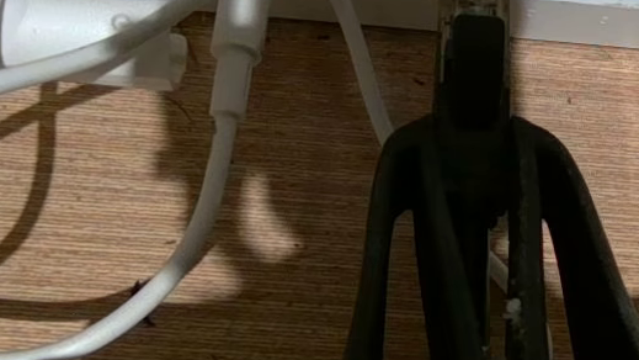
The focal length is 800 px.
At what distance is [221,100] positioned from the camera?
12.1cm

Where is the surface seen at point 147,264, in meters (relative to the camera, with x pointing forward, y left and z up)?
(0.138, 0.028, -0.014)

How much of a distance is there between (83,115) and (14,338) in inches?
1.56

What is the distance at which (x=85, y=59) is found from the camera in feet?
0.378

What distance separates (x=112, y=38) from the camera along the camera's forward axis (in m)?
0.118

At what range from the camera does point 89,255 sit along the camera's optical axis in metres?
0.138

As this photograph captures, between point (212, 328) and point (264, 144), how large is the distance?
0.033m

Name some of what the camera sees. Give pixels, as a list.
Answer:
- ethernet cable (473, 72)

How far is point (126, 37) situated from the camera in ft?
0.389

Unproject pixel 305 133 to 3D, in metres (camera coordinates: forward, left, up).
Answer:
(0.145, 0.002, 0.008)

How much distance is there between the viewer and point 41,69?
111mm

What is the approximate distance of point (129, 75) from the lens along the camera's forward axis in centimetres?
12.5

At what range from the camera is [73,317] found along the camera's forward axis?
0.135 metres

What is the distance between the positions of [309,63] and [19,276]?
6.2 cm

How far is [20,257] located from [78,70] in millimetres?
40
